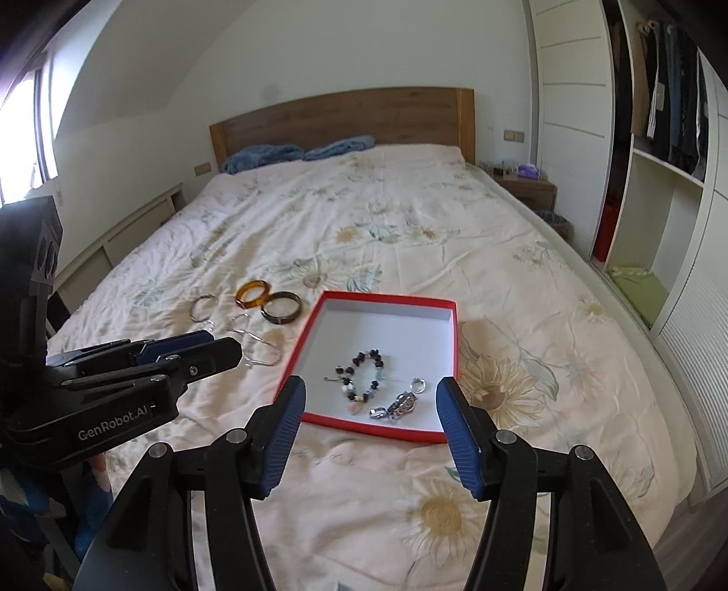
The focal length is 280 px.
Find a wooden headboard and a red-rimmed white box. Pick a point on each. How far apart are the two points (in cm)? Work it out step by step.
Wooden headboard: at (408, 113), depth: about 147.2 cm
Red-rimmed white box: at (413, 333), depth: about 40.8 cm
Gap across the image: about 130.6 cm
Depth gap = 147.2 - 40.8 = 106.4 cm
Total distance = sqrt(gap across the image^2 + depth gap^2) = sqrt(130.6^2 + 106.4^2) = 168.5 cm
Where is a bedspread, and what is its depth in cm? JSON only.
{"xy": [362, 512], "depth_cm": 21.1}
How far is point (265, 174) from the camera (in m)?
1.340
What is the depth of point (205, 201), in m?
1.250
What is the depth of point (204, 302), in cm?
52.0
